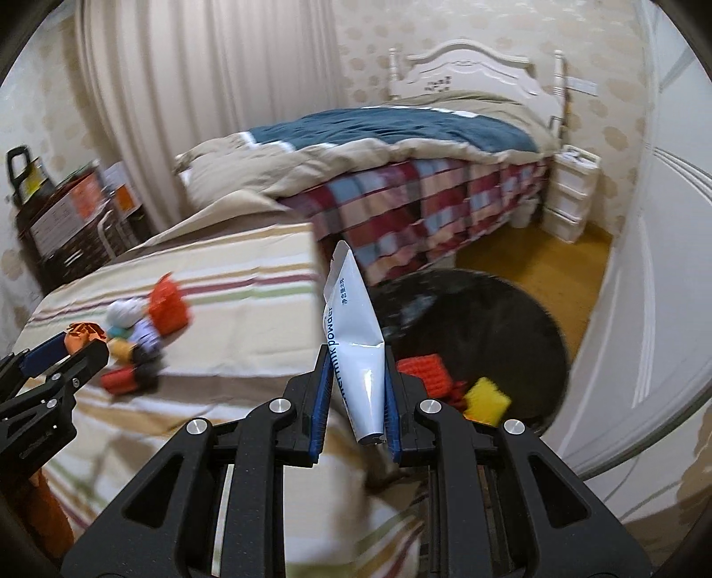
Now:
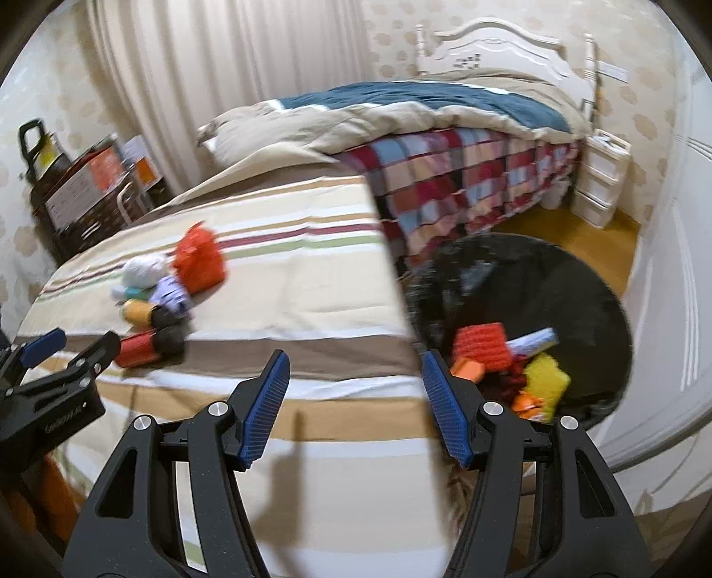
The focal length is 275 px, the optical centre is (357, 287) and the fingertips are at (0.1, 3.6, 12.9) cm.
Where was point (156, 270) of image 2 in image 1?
[134, 314]
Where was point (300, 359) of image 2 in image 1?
[240, 391]
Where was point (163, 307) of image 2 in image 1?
[141, 347]
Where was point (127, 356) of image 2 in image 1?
[114, 385]
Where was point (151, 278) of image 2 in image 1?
[130, 319]
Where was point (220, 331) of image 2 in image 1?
[183, 367]
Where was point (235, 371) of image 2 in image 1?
[194, 400]
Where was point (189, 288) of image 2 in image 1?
[161, 331]
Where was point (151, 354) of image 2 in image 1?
[133, 385]
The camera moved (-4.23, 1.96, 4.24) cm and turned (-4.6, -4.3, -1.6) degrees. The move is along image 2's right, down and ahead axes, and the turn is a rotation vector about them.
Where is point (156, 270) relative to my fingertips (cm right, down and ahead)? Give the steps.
Match in image 1: (134, 314)
Lens distortion: too large to triangulate
Estimated depth ≈ 22.1 cm
Right of the camera ≈ -20.0 cm
Down from the camera ≈ -1.6 cm
From the fingertips = (right, down, depth) − fingertips = (-20.0, -1.6, 22.1) − (0.1, 3.6, 12.9) = (-20.1, -5.2, 9.2) cm
Between the fingers? no
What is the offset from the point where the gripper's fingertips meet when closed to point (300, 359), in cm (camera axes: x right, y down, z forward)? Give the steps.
Match in image 1: (240, 391)
Lens distortion: too large to triangulate
Estimated depth ≈ 15.4 cm
Right of the camera ≈ -3.3 cm
Down from the camera ≈ 4.2 cm
From the fingertips = (right, down, depth) − fingertips = (-3.3, 4.2, 15.4) − (0.1, 3.6, 12.9) = (-3.4, 0.6, 2.5) cm
Between the fingers? no
